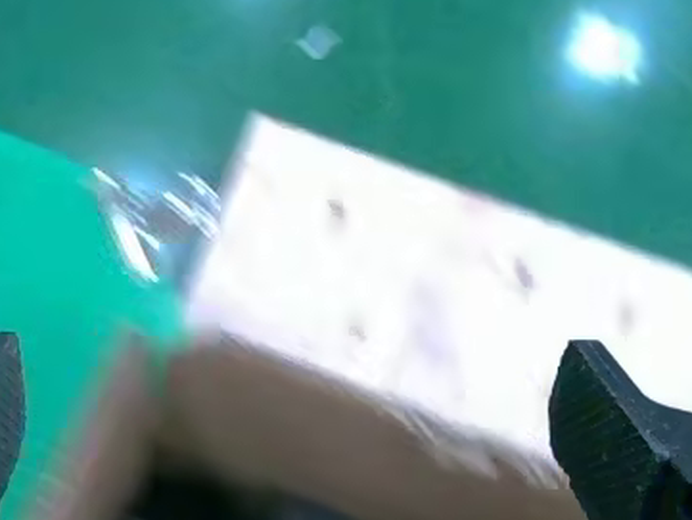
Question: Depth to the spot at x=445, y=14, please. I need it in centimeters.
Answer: 57.5 centimeters

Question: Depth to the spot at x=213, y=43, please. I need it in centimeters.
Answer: 54.3 centimeters

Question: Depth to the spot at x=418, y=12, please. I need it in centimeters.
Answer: 57.2 centimeters

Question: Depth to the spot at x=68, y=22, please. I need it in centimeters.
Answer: 53.4 centimeters

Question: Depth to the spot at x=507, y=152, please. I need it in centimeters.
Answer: 54.3 centimeters

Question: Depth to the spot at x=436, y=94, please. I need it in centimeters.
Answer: 55.1 centimeters

